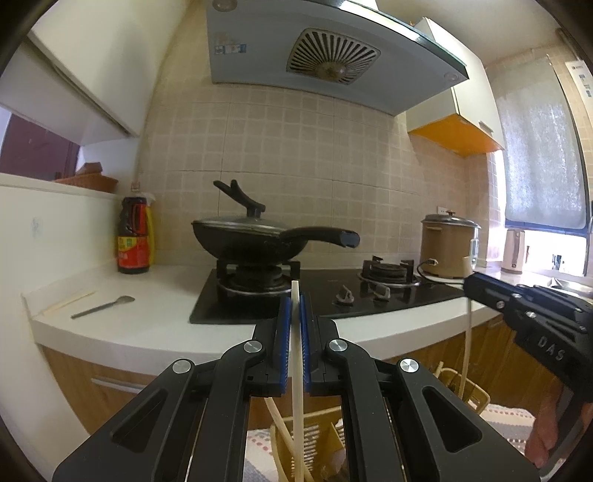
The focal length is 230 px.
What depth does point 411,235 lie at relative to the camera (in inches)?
41.21

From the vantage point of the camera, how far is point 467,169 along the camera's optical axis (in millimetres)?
1099

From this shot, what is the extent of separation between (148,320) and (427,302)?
59.6cm

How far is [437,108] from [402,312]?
93.1 cm

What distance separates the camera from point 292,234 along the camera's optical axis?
0.413 meters

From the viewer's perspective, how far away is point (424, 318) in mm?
394

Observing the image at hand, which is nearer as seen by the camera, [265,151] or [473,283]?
[473,283]

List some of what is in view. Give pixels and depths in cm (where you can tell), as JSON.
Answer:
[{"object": "kitchen counter", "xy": [155, 330], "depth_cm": 29.2}, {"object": "beige plastic basket", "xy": [322, 426], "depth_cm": 13.9}, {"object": "pale chopstick", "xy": [296, 371]}, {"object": "sauce bottle", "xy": [132, 235], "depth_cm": 56.5}, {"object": "metal spoon", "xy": [105, 305], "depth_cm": 32.5}, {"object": "lidded black wok", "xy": [252, 237], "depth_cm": 45.4}]

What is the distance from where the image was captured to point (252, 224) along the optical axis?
464mm

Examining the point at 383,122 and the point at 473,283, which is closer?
the point at 473,283

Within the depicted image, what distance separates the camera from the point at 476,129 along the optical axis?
72.2 centimetres

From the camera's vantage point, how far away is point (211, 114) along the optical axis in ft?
2.471

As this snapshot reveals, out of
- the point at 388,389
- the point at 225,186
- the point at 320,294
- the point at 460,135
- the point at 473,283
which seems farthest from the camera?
the point at 460,135

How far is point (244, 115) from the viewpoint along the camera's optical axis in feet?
2.585

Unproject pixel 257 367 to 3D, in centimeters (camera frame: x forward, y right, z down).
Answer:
(7.5, -1.4, 4.5)

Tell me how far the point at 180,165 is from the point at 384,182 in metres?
0.881

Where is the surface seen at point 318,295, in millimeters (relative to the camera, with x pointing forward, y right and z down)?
(533, 52, 118)

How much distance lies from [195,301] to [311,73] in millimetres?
885
